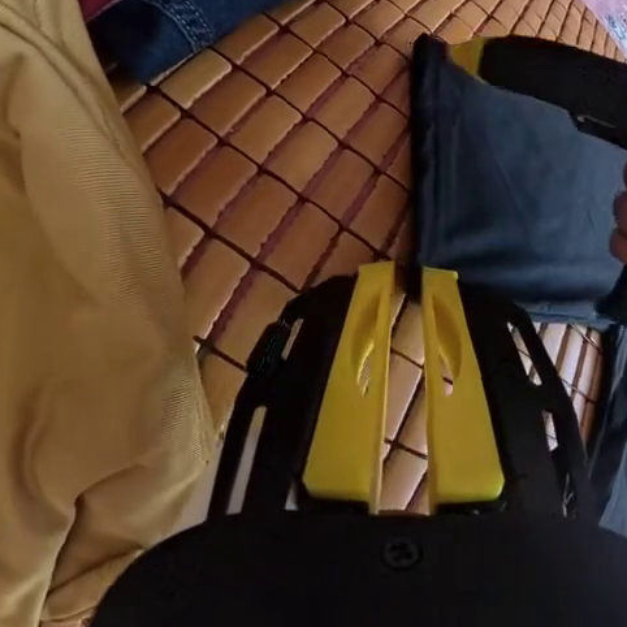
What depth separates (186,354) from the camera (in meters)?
0.123

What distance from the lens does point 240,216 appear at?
0.162 m

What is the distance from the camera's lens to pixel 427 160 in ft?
0.604

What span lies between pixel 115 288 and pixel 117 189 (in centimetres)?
2.8

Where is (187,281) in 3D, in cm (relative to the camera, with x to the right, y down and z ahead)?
(-5.4, -1.2, 15.5)

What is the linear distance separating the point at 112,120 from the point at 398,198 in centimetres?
13.9

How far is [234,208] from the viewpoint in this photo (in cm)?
16.2

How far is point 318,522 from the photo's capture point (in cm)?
5.6

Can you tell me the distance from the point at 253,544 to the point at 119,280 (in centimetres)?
7.9

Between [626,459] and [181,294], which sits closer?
[181,294]

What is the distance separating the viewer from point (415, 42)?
19.3cm

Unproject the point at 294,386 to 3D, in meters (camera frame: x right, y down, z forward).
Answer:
(-0.005, 0.017, 0.084)

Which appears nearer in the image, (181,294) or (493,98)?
(181,294)

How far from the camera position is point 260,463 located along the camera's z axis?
0.072 metres

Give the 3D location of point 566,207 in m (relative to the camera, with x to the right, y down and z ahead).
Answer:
(0.181, -0.075, 0.213)

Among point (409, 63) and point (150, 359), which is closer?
point (150, 359)

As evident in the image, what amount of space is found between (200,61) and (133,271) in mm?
125

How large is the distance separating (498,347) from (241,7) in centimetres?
18.8

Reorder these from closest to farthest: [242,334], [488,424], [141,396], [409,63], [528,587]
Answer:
[528,587], [488,424], [141,396], [242,334], [409,63]

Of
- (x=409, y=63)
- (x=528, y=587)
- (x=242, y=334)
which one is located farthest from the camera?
(x=409, y=63)

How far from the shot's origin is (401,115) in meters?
0.187

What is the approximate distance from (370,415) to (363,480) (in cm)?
1.5

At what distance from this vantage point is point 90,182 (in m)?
0.091
